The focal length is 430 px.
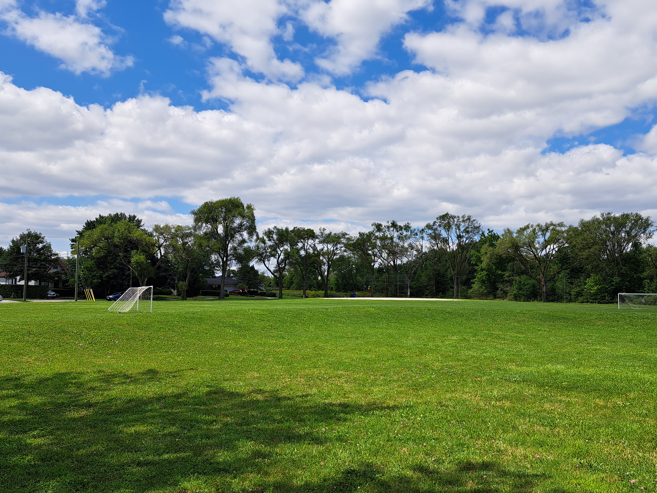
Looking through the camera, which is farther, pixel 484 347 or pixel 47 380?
pixel 484 347

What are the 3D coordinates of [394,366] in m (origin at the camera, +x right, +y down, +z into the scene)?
(2.03, 3.65, 12.76)

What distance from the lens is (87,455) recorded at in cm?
607

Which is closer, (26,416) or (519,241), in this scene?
(26,416)

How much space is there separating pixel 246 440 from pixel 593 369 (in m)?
10.5

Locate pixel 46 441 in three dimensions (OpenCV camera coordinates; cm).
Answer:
(-417, 291, 663)

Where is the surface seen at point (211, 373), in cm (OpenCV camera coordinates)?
(-315, 351, 1192)

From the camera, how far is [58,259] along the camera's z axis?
244ft

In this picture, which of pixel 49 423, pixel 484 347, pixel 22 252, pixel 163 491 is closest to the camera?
pixel 163 491

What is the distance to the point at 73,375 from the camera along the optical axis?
1161 centimetres

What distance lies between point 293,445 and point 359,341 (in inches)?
464

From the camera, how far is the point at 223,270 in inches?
2733

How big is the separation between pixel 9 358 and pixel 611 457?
50.8 feet

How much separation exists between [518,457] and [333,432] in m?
2.86

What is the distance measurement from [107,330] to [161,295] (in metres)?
58.5

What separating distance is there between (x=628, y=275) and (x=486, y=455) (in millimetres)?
67707

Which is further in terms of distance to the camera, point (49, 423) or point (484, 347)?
point (484, 347)

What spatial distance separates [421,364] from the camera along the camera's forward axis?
512 inches

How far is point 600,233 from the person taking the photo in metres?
62.2

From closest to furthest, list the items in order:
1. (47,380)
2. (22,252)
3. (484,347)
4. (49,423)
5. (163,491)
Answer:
(163,491) < (49,423) < (47,380) < (484,347) < (22,252)

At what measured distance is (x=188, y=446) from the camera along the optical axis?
20.8 ft

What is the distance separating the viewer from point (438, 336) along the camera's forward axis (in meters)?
19.5

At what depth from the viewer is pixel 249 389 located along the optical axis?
10.1 metres
